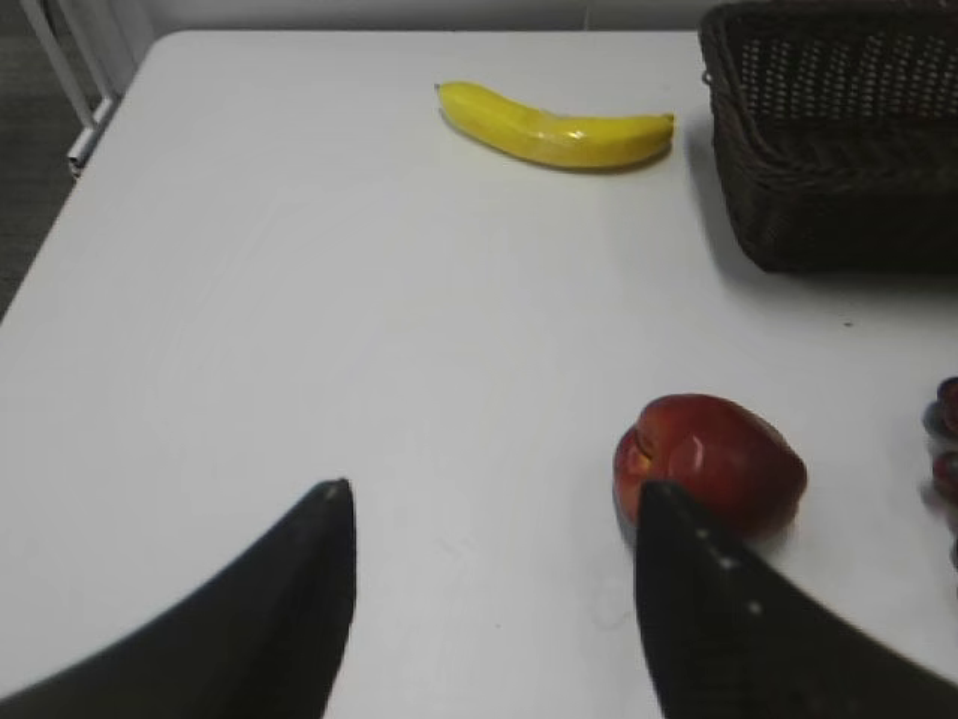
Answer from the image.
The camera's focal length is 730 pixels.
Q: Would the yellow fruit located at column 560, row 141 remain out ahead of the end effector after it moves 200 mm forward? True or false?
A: true
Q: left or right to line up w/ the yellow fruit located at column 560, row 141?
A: Pretty sure it's right.
